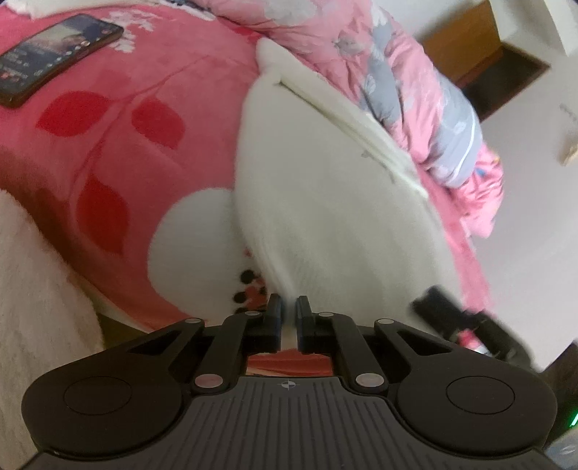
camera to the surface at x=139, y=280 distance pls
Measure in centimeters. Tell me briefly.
The surface at x=139, y=280 lies at roughly 17 cm from the camera.
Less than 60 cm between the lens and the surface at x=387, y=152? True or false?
True.
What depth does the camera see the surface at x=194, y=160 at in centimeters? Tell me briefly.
The depth of the surface at x=194, y=160 is 18 cm.
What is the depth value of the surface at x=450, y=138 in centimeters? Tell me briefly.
The camera is separated from the surface at x=450, y=138 by 65 cm.
